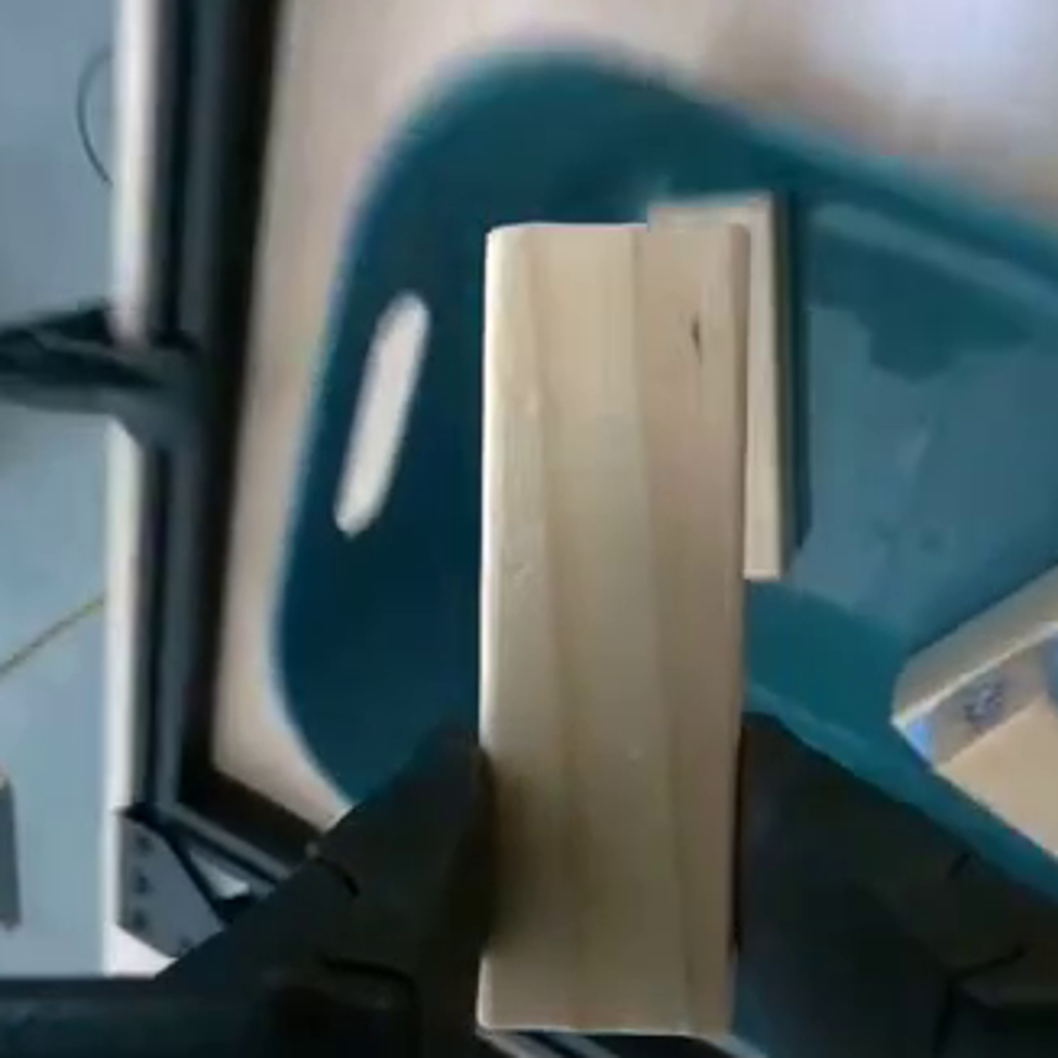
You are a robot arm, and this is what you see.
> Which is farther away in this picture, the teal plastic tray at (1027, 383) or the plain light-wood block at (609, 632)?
teal plastic tray
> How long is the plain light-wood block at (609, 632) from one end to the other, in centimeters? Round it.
7
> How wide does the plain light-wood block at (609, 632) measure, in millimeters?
24
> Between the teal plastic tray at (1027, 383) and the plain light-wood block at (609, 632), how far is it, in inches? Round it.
6
